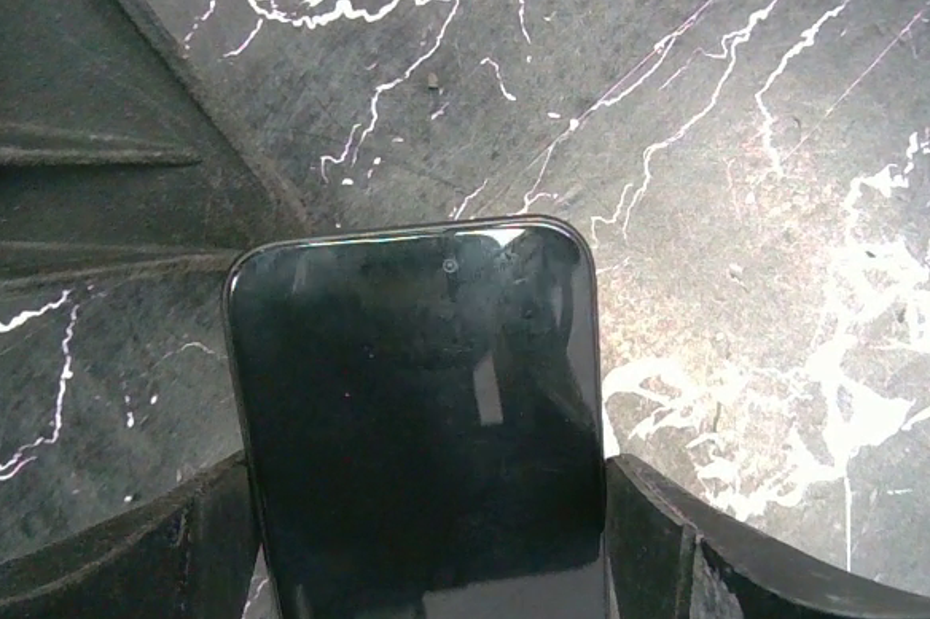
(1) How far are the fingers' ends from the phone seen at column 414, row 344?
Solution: It's 2.9 centimetres.
